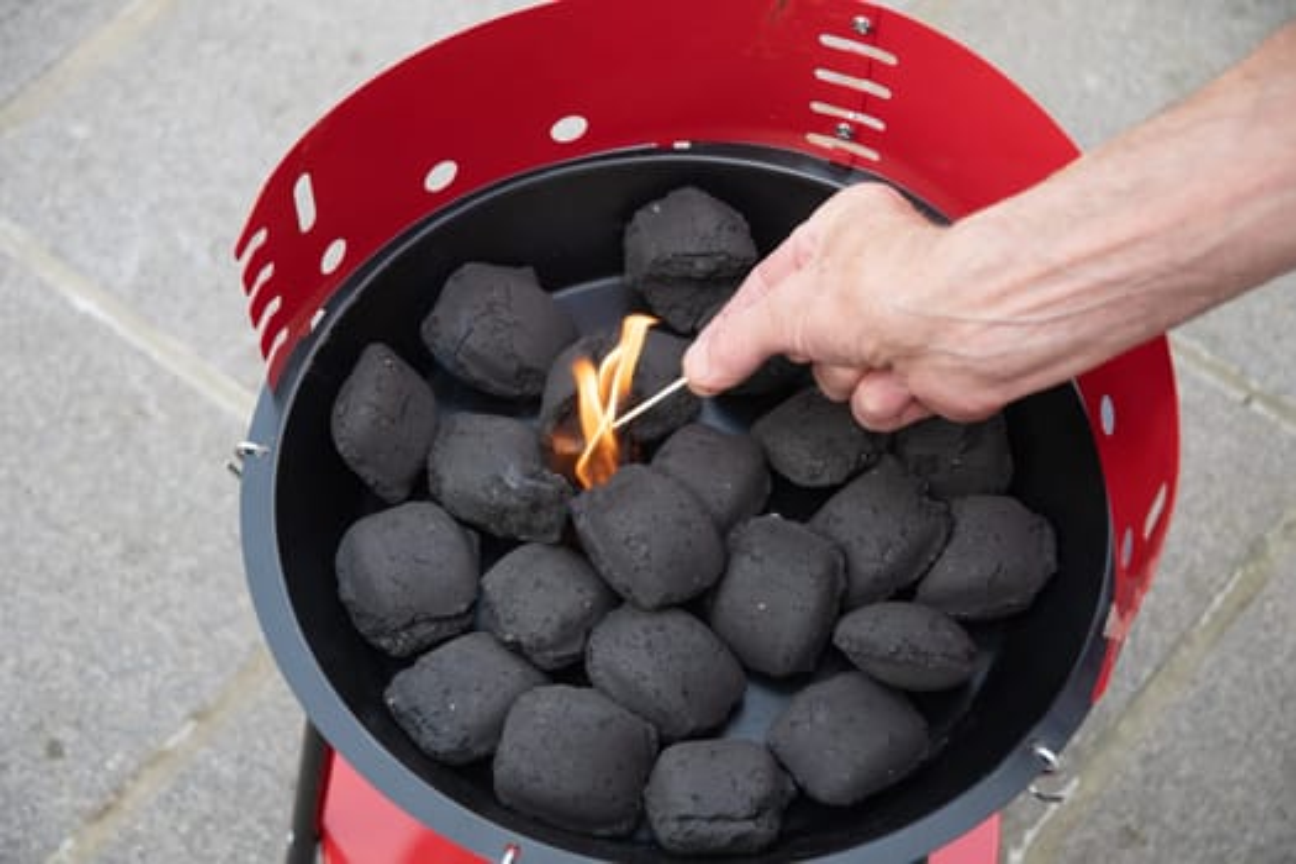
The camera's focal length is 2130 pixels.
The black charcoal briquette near <573, 761> is roughly 0.05 m across.
From the look of it, the black charcoal briquette near <573, 761> is 0.75 m from the camera.
The charcoal briquette near <383, 423> appears at a camera distance of 0.81 m.
In real life, the charcoal briquette near <383, 423> is about 0.06 m long.
